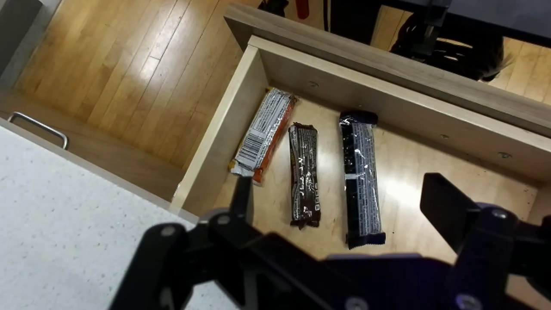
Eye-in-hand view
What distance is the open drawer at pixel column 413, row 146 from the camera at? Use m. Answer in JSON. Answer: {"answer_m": 0.386}
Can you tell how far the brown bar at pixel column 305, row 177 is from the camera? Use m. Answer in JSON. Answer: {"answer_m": 0.369}
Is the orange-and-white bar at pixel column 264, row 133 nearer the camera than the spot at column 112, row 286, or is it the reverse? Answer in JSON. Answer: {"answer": "spot at column 112, row 286"}
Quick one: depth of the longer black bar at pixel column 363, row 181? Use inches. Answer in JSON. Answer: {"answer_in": 14.5}
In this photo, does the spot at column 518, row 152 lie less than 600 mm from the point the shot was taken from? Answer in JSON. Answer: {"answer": true}
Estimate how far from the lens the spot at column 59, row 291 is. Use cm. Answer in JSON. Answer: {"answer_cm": 25.9}
